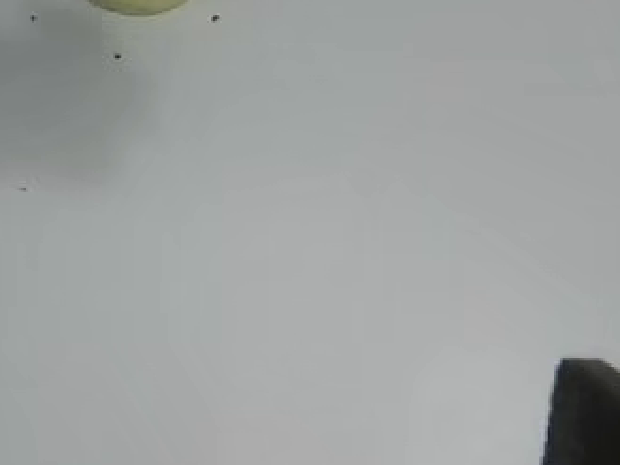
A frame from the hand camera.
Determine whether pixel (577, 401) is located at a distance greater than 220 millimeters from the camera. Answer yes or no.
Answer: No
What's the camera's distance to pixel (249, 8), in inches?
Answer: About 14 inches
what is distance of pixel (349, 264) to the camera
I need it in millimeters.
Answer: About 358 millimeters
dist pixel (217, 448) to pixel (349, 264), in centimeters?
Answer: About 8 centimeters
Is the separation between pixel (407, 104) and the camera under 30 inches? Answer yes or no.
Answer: Yes
